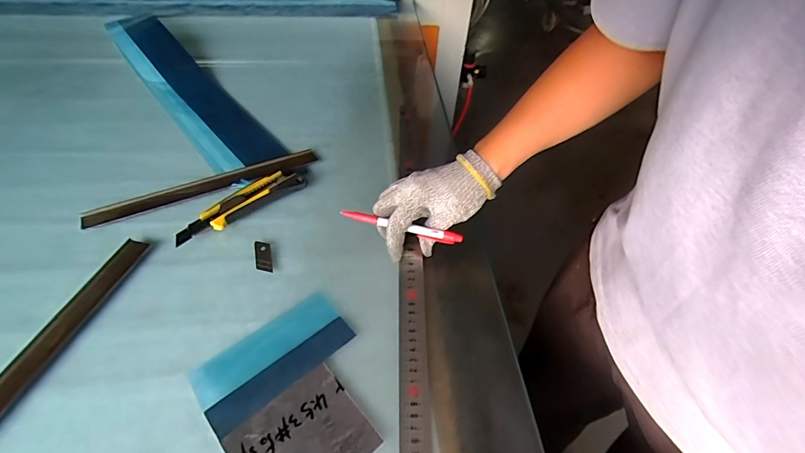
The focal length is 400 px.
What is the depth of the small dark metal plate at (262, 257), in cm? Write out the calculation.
Edge pixels: (262, 241), (264, 271)
Physical span parallel to the image plane: about 3.5 cm
Span in the image = sqrt((264 - 262)^2 + (271 - 241)^2) = 30 px
Depth = focal length * physical span / span in the image = 400 * 3.5 / 30 = 46.7 cm
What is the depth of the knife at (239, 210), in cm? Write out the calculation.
Edge pixels: (175, 240), (306, 171)
Physical span parallel to the image plane: about 19.0 cm
Span in the image = sqrt((306 - 175)^2 + (240 - 171)^2) = 148 px
Depth = focal length * physical span / span in the image = 400 * 19.0 / 148 = 51.4 cm
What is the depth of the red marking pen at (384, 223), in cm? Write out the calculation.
Edge pixels: (340, 213), (463, 240)
Physical span parallel to the image plane: about 14.1 cm
Span in the image = sqrt((463 - 340)^2 + (240 - 213)^2) = 126 px
Depth = focal length * physical span / span in the image = 400 * 14.1 / 126 = 44.8 cm
